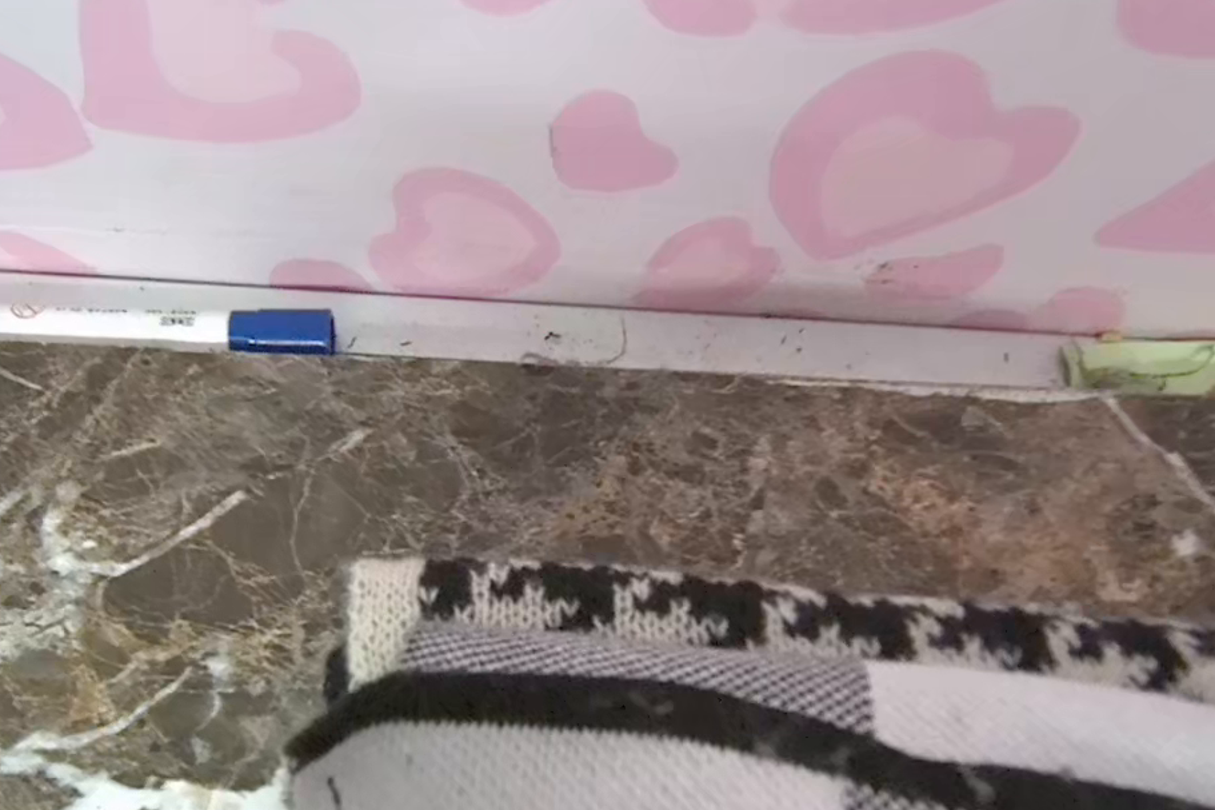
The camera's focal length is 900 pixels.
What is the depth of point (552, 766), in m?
0.124
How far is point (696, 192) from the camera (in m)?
0.248
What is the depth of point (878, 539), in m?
0.266
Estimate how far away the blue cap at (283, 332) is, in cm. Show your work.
Real span ≈ 3.2 cm
Edge pixels: (228, 332), (334, 332)
Span in the image = 334 - 228 = 106 px
Depth = focal length · real span / span in the image = 900 · 3.2 / 106 = 27.2 cm
